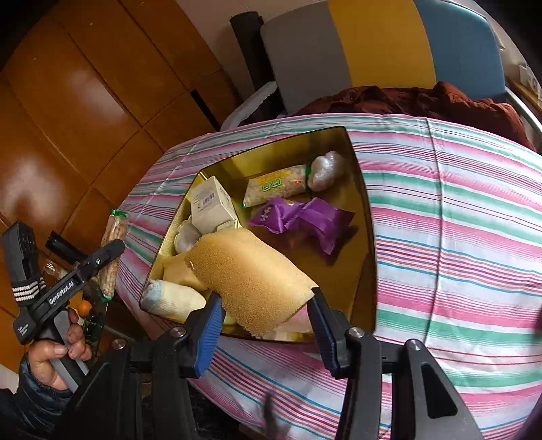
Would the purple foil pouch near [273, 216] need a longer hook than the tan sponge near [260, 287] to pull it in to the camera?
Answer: Yes
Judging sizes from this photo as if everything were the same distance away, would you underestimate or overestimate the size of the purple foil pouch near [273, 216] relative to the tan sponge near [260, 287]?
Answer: Underestimate
